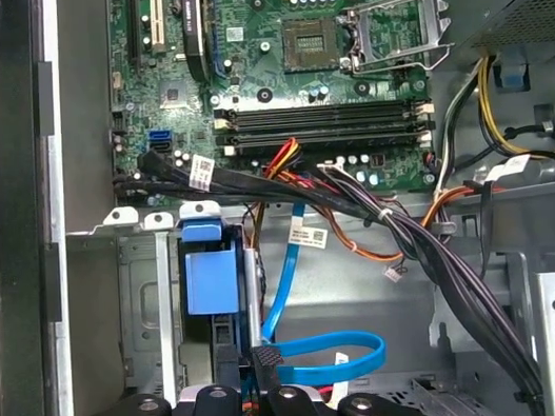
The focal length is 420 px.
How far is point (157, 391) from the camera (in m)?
0.31
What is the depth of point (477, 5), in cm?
26.2
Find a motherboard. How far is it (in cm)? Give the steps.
Pixel: (243, 51)
Opposite edges: (110, 70), (429, 70)
Size in pixels = 429 − 110 = 319 px
Physical size ≈ 24.7 cm
Distance from the camera = focal length × physical size / size in pixels = 420 × 24.7 / 319 = 32.5 cm
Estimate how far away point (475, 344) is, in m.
0.26
